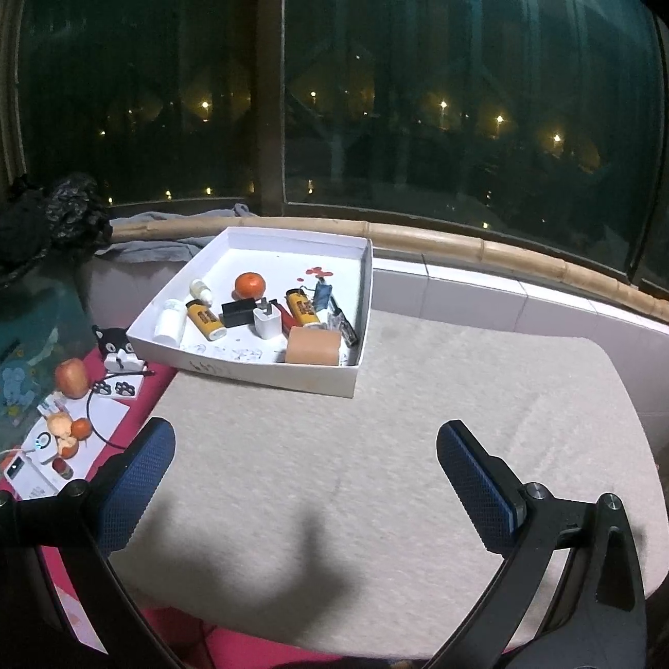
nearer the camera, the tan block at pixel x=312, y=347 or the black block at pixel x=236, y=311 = tan block
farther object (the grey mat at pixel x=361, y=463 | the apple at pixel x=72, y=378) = apple
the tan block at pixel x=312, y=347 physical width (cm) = 4.5
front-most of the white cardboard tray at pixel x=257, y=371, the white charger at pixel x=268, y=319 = white cardboard tray
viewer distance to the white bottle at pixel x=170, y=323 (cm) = 32.9
